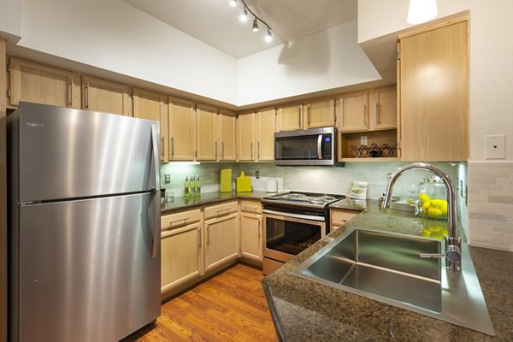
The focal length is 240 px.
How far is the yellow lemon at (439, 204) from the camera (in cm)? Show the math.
Endpoints: (429, 202), (447, 204)
True size ~ 12.0 cm
Size in the image = sqrt((447 - 429)**2 + (204 - 202)**2) = 18 px
Distance from the camera = focal length * true size / size in the image = 240 * 12.0 / 18 = 160.0 cm
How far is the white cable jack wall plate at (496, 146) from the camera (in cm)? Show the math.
Endpoints: (495, 134), (495, 159)
True size ~ 11.1 cm
Size in the image = 159 - 134 = 25 px
Distance from the camera = focal length * true size / size in the image = 240 * 11.1 / 25 = 106.6 cm
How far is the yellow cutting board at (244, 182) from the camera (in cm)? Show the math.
Endpoints: (243, 171), (243, 192)
True size ~ 30.2 cm
Size in the image = 192 - 171 = 21 px
Distance from the camera = focal length * true size / size in the image = 240 * 30.2 / 21 = 345.1 cm
